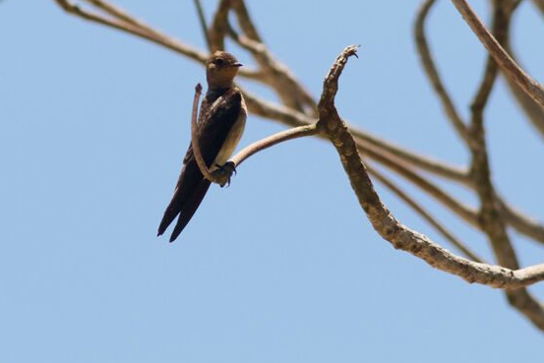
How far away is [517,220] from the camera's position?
11725 millimetres

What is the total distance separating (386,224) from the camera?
4.85 m

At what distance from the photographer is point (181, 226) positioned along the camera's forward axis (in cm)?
597

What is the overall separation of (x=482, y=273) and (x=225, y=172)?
1602 millimetres

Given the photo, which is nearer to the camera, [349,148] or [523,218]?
[349,148]

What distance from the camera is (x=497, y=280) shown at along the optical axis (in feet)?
16.9

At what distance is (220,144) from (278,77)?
4.76 m

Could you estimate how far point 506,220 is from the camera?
11.7m

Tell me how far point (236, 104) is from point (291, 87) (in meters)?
4.54

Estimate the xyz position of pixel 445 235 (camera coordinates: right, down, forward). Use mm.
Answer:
(1975, 619, 10716)

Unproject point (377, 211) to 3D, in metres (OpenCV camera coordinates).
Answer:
(0.54, 0.16, 4.82)

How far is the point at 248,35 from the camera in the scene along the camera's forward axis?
1132 cm

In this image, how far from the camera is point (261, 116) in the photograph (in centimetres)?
1027

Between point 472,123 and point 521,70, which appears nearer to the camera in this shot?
point 521,70

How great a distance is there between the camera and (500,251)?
405 inches

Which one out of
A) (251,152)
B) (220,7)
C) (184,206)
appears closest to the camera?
(251,152)

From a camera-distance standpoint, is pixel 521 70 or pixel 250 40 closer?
pixel 521 70

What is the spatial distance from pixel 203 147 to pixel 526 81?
93.3 inches

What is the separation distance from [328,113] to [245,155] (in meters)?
0.47

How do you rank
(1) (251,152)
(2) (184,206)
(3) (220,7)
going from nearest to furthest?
(1) (251,152), (2) (184,206), (3) (220,7)

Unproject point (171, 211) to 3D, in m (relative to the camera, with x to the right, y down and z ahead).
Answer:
(-0.64, 0.20, 5.95)

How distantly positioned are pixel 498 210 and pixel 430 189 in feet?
2.70

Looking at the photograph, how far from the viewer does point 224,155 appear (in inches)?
272
